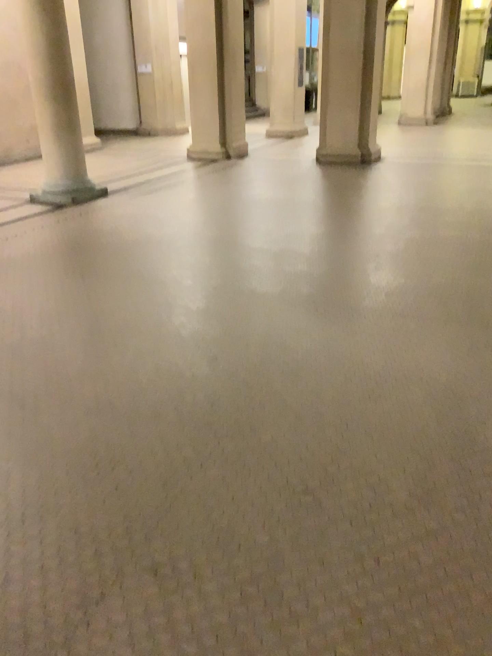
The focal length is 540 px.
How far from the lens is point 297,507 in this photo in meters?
2.00

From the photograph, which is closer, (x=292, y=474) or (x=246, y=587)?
(x=246, y=587)

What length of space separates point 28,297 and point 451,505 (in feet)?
10.9

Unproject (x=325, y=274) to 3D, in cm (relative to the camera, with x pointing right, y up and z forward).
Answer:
(66, 38, 444)

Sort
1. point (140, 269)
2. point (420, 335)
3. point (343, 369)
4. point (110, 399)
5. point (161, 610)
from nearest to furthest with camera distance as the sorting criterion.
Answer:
point (161, 610) → point (110, 399) → point (343, 369) → point (420, 335) → point (140, 269)

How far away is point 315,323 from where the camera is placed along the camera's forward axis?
3.55 metres

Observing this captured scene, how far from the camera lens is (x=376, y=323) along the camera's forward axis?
352cm

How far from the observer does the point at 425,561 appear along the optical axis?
5.76 ft

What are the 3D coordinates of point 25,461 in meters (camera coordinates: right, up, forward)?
(-0.92, -0.59, 2.29)

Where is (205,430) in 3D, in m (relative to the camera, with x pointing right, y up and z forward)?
(-0.18, -0.49, 2.45)

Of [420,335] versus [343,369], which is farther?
[420,335]

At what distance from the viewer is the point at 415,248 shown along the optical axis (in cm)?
498

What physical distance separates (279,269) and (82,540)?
307 centimetres

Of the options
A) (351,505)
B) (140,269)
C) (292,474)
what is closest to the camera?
(351,505)

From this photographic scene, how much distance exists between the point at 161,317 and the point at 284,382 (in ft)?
3.93

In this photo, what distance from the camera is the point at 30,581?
1.73m

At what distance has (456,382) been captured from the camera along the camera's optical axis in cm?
279

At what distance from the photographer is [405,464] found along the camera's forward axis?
2.21 meters

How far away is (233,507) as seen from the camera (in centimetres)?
201

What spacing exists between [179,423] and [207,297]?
1.64 m

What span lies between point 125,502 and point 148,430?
17.9 inches

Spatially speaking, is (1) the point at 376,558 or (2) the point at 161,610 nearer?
(2) the point at 161,610

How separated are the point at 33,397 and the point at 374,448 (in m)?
1.69
